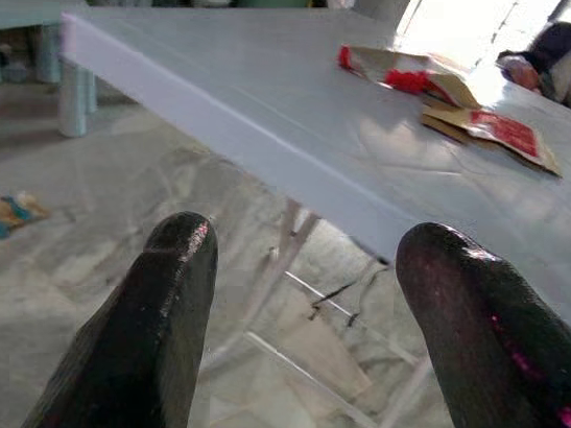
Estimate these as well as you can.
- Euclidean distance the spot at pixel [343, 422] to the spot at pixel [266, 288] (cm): 37
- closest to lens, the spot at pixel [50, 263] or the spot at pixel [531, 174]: spot at pixel [531, 174]
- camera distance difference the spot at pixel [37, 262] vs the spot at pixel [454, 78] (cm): 46
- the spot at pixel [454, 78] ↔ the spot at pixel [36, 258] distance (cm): 97
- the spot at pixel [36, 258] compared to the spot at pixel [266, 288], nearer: spot at pixel [266, 288]
